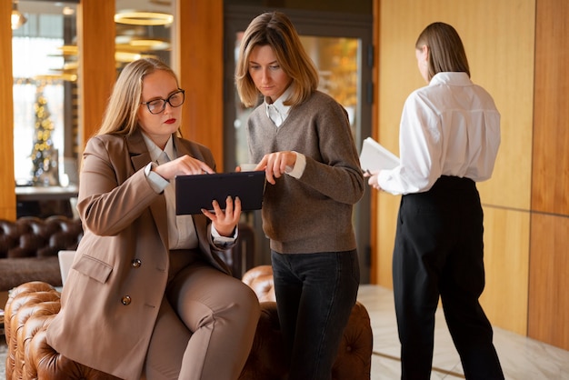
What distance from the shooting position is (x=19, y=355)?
106 inches

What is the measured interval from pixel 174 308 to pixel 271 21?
38.4 inches

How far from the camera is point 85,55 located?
5.36 metres

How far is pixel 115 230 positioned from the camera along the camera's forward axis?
2250mm

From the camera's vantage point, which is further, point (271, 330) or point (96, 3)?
point (96, 3)

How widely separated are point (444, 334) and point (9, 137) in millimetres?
3295

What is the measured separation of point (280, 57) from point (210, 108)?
3.43 meters

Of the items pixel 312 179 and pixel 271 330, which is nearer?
pixel 312 179

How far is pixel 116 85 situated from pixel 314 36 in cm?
376

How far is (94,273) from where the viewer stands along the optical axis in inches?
90.9

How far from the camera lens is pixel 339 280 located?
2387mm

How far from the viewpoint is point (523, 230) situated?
15.6 ft

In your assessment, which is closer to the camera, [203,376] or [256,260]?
[203,376]

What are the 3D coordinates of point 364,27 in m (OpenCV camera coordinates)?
(0.66, -1.35, 6.18)

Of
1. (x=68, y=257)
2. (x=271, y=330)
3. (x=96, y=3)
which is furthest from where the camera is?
(x=96, y=3)

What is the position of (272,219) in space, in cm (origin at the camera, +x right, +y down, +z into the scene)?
(-4, 10, 247)

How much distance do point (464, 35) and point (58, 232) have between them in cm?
317

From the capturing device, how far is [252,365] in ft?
8.92

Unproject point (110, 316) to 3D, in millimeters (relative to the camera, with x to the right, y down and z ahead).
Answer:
(-536, 391, 2283)

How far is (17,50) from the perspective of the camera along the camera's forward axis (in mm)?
5266

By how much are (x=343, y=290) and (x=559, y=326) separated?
2.59 meters

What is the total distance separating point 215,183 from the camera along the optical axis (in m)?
2.18

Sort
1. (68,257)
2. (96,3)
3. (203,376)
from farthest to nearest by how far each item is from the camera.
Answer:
(96,3) → (68,257) → (203,376)
